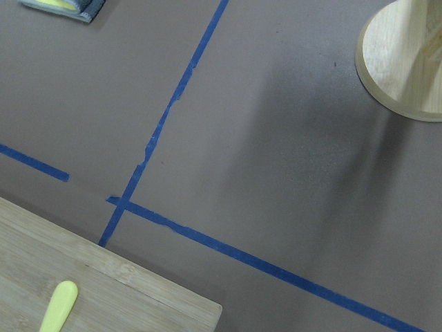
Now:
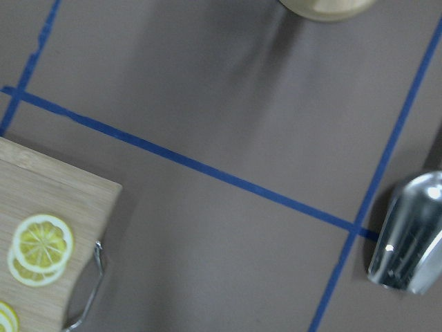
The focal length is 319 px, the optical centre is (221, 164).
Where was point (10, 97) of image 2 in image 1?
[115, 206]
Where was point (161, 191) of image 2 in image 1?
[266, 313]
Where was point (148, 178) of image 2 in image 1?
[251, 298]
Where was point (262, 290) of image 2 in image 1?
out of view
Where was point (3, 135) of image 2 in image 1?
[105, 246]
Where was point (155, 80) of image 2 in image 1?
[257, 188]
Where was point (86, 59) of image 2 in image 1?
[189, 169]
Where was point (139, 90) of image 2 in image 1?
[241, 199]
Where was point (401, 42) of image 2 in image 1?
out of view
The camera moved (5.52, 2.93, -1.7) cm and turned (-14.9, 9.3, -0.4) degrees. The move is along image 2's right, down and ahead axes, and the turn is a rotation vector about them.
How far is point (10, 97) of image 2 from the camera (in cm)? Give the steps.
Same point in image 1: (115, 206)
Lens distortion: small
With the camera's turn undone = (115, 206) rotated by (14.9, -9.3, 0.4) degrees = (53, 121)
Shift in x = 53 − 10 = 43 px
Pixels from centre = 53 − 221 = -168 px
Depth = (focal length × move right − pixels from centre × move ahead) ÷ shift = (319 × 5.52 − (-168) × (-1.7)) ÷ 43 = (1760.88 − 285.6) ÷ 43 = 1475.28 ÷ 43 = 34.3 cm
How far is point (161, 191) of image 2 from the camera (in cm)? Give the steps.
Same point in image 1: (266, 313)
Lens distortion: small
With the camera's turn undone = (266, 313) rotated by (14.9, -9.3, 0.4) degrees = (211, 220)
Shift in x = 211 − 161 = 50 px
Pixels from centre = 211 − 221 = -10 px
Depth = (focal length × move right − pixels from centre × move ahead) ÷ shift = (319 × 5.52 − (-10) × (-1.7)) ÷ 50 = (1760.88 − 17) ÷ 50 = 1743.88 ÷ 50 = 34.9 cm
